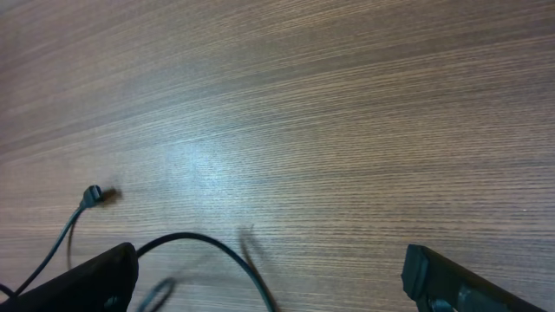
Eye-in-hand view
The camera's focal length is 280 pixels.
### distance gripper fingertips→the small plug? No need to be exact.
32 cm

